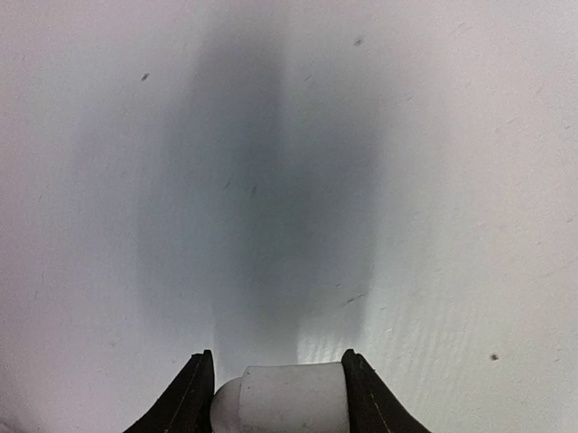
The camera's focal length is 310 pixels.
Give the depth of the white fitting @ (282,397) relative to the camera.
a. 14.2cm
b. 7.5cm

b. 7.5cm

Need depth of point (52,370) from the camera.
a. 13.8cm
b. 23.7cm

a. 13.8cm

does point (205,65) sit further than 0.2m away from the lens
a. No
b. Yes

a. No

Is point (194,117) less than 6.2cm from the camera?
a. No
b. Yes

a. No

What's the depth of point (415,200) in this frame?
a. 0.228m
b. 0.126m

b. 0.126m

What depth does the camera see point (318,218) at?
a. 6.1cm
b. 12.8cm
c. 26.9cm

b. 12.8cm

